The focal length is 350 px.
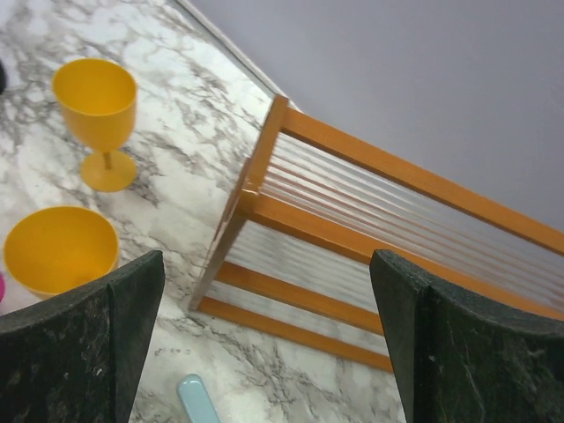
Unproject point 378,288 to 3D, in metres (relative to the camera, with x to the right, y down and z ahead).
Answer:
(0.038, 0.030, 0.140)

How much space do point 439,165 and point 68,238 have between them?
1.828 ft

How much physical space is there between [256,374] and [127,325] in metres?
0.385

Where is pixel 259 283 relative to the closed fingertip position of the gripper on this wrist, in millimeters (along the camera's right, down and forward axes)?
(-17, 51, 192)

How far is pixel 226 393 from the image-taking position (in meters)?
0.430

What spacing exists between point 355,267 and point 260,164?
15.92 inches

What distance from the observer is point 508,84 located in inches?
18.43

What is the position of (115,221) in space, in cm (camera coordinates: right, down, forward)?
(-23.4, 1.2, 48.0)

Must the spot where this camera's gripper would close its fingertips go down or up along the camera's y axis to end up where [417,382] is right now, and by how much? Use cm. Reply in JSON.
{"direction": "down", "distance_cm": 3.2}

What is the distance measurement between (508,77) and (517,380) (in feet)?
1.725

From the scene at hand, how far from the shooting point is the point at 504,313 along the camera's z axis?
79 mm

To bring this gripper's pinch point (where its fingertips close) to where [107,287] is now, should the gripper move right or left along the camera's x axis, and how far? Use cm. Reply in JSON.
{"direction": "left", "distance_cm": 4.5}

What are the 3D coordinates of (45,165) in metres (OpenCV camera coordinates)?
(-0.334, -0.067, 0.482)

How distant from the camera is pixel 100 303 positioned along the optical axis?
0.310ft

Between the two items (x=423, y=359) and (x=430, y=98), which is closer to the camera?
(x=423, y=359)

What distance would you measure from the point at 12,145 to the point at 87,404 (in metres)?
0.529

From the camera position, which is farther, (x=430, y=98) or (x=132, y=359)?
(x=430, y=98)

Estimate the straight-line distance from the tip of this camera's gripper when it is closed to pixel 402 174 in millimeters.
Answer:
178

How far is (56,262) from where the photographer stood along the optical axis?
0.346 m

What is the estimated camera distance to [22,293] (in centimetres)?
40.4

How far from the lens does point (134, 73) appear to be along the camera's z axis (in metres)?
0.609

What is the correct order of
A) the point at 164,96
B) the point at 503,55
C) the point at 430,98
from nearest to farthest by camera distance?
the point at 503,55 → the point at 430,98 → the point at 164,96

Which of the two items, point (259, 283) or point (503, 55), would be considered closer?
point (259, 283)

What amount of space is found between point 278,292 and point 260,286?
0.019 metres

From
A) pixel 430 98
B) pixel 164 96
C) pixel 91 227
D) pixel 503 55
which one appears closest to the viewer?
pixel 91 227

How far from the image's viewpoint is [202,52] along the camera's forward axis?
0.691 m

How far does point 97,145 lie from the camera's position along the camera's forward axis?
406mm
